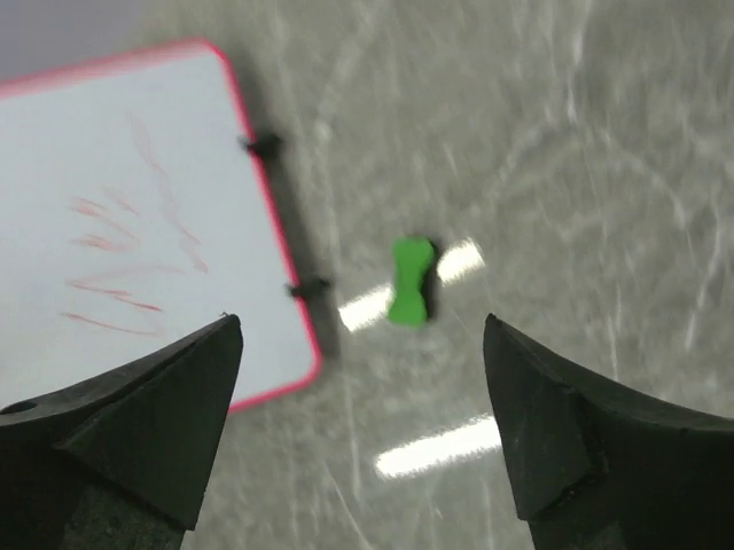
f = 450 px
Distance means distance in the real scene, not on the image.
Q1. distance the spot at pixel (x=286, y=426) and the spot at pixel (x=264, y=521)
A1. 12.1 centimeters

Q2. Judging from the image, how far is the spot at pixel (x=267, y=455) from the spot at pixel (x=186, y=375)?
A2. 41.8 centimeters

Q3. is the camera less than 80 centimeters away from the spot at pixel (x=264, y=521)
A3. Yes

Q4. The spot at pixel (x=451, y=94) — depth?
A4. 36.4 centimeters

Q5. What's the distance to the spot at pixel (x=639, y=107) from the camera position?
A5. 30.4 centimeters

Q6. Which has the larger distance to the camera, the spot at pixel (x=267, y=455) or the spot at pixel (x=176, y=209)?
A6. The spot at pixel (x=267, y=455)

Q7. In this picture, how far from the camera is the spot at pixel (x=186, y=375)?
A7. 10.9 centimeters

